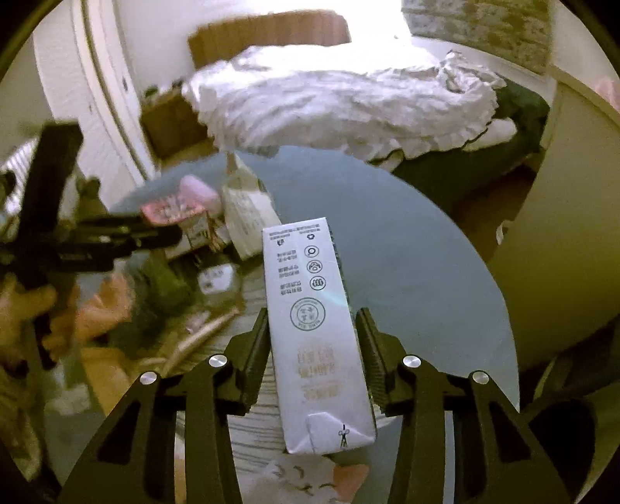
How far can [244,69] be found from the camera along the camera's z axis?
1.35 meters

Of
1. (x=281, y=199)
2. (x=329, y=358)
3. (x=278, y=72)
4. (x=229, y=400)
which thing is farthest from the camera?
(x=278, y=72)

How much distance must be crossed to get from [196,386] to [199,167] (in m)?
0.35

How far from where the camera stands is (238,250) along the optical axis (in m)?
0.20

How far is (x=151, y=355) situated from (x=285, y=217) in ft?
0.61

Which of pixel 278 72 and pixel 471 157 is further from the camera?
pixel 278 72

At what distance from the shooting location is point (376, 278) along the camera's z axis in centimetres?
18.7

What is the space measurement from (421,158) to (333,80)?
818mm

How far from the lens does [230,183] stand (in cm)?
22.6

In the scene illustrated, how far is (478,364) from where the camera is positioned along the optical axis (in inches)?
5.14

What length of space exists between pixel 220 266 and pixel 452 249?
208mm

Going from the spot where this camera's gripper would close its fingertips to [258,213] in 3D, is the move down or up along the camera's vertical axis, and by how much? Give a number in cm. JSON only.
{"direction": "up", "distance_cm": 7.6}

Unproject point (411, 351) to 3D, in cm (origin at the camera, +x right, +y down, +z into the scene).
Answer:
(7.1, 6.6, 14.9)

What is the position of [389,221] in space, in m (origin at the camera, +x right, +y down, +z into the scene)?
(0.075, -0.034, 0.218)

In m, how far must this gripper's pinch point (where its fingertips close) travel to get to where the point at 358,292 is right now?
0.07

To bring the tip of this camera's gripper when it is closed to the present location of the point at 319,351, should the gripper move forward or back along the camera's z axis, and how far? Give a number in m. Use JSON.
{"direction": "back", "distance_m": 0.030}

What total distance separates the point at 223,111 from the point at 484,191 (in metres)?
1.28

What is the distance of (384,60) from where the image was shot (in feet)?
3.99

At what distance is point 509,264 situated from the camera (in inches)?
19.18

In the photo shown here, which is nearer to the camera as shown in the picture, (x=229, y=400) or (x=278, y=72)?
(x=229, y=400)

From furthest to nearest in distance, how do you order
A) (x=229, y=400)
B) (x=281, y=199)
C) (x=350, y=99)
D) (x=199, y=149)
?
(x=199, y=149), (x=350, y=99), (x=281, y=199), (x=229, y=400)

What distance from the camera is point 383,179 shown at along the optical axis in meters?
0.25

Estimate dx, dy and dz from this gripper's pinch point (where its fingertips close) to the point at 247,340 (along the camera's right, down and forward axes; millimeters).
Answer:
(-28, -2, -35)

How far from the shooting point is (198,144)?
1.60m

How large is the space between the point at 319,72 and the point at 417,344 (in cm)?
151.4

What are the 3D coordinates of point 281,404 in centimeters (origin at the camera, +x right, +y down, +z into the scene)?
(-1.3, 6.2, 8.6)
